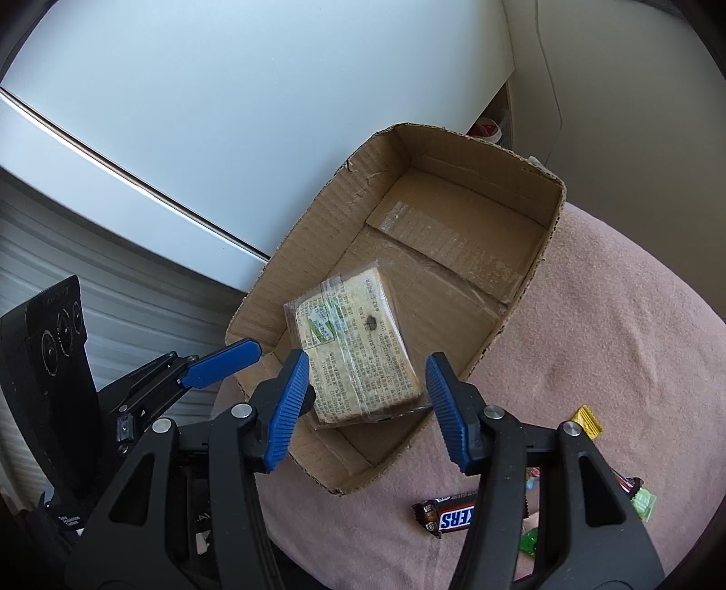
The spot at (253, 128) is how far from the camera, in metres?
That's 0.196 metres.
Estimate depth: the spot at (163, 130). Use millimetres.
Around 143 millimetres.
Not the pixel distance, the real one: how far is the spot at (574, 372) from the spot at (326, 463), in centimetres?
About 19.4 centimetres, straight-line.
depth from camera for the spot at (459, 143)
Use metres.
Looks like 0.191 metres.
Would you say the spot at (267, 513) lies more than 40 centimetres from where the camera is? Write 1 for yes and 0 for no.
0
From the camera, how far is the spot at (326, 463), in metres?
The spot at (326, 463) sits about 0.178 metres away.
